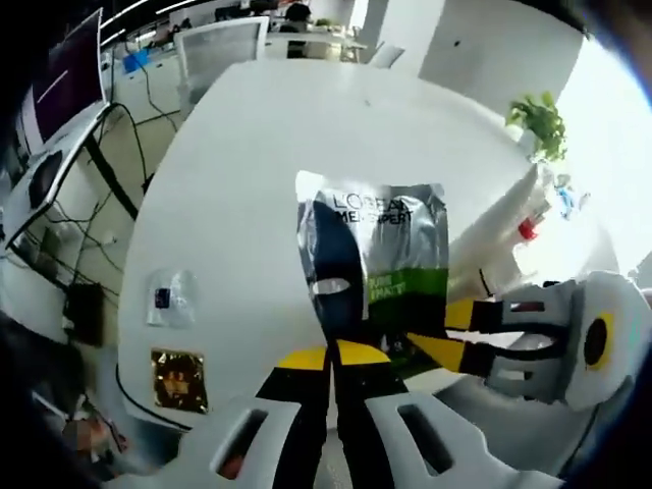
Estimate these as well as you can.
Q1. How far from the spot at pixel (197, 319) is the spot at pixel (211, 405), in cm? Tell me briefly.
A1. 8.7cm or so.

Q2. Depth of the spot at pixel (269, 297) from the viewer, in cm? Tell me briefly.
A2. Somewhere near 19.7cm.

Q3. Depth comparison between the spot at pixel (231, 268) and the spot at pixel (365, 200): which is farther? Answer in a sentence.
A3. The spot at pixel (231, 268) is further away.

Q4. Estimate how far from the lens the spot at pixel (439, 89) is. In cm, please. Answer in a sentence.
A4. I'd say 82.7cm.

